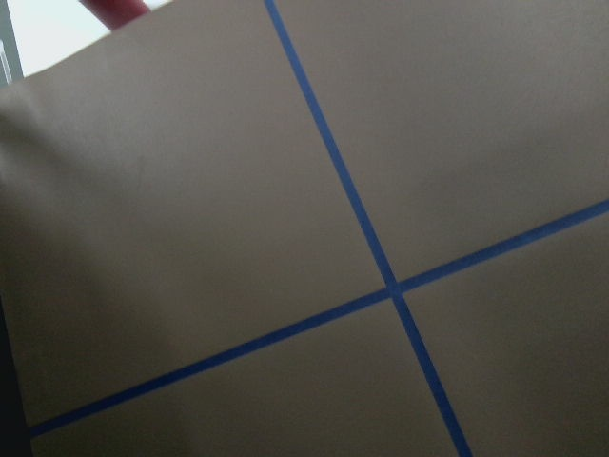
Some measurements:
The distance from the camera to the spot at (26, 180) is 50 centimetres.
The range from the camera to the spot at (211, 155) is 45 centimetres.
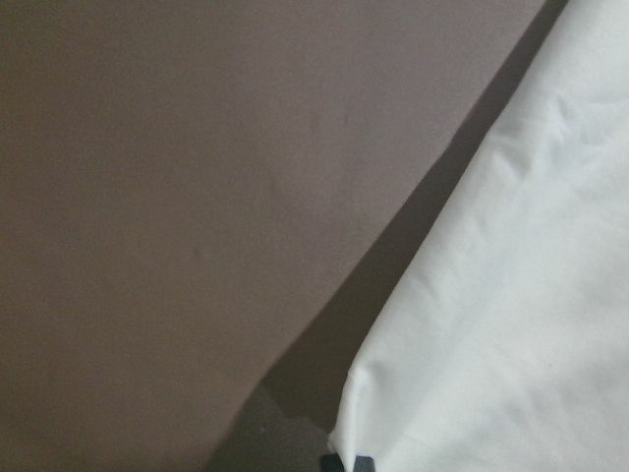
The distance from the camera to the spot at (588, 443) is 20 centimetres.
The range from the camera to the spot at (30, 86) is 17 centimetres.
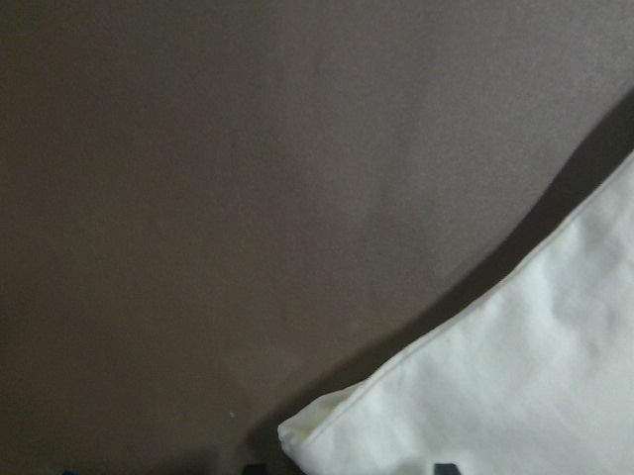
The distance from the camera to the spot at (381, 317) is 17 centimetres.
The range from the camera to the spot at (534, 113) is 18 centimetres.
